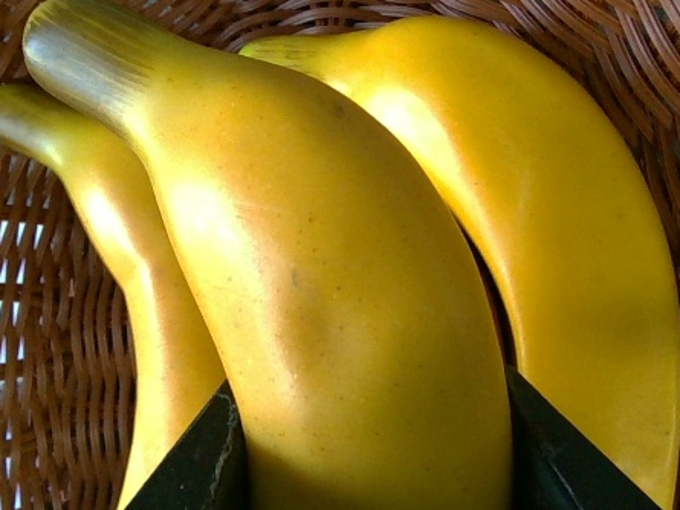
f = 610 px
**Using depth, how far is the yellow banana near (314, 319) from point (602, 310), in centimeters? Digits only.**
6.8

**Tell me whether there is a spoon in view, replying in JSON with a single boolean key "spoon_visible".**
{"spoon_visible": false}

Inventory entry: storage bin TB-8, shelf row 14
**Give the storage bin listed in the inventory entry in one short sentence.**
The storage bin listed is TB-8.

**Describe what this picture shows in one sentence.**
Three yellow bananas lie in a brown woven basket, with dark gripper fingers at the bottom edge around the middle one.

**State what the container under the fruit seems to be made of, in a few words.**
Woven wicker or rattan

